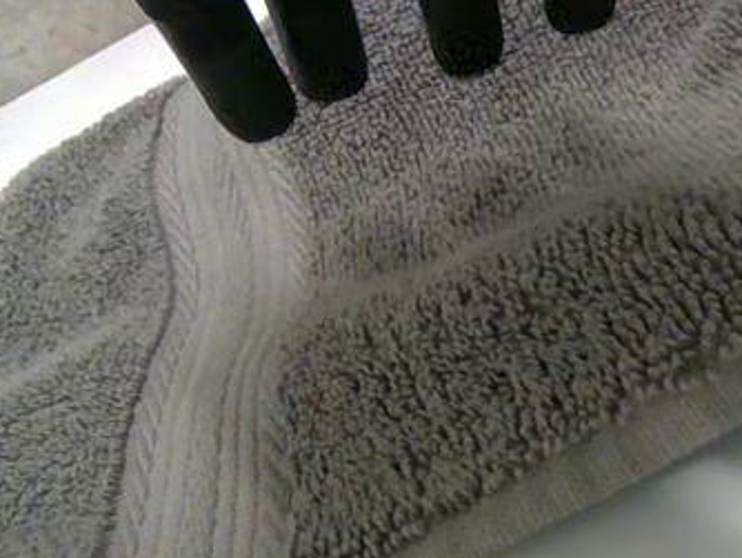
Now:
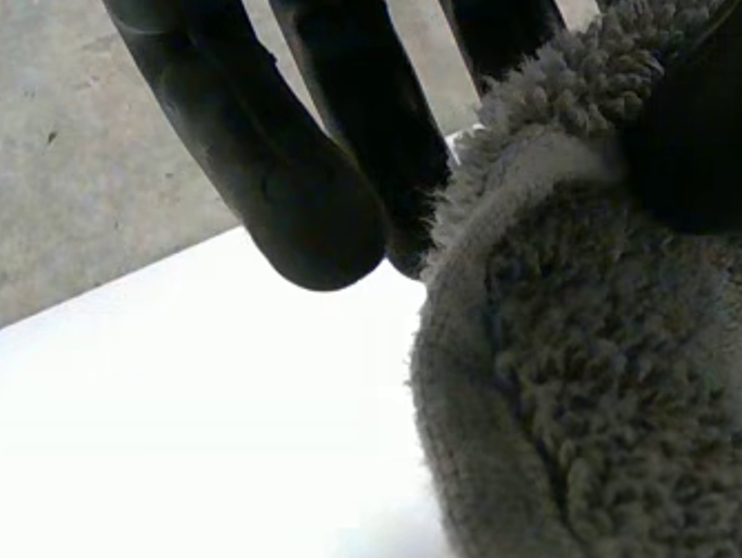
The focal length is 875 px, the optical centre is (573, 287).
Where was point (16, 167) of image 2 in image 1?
out of view
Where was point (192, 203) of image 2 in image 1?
out of view
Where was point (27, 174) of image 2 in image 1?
out of view
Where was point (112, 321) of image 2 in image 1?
out of view
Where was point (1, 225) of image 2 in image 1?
out of view
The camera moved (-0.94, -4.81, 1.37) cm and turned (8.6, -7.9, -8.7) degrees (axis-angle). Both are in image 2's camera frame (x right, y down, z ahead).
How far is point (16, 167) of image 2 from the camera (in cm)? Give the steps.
Same point in image 1: out of view, so can't triangulate
Depth ≈ 54.7 cm
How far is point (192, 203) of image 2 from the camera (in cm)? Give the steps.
Same point in image 1: out of view, so can't triangulate
Depth ≈ 60.2 cm
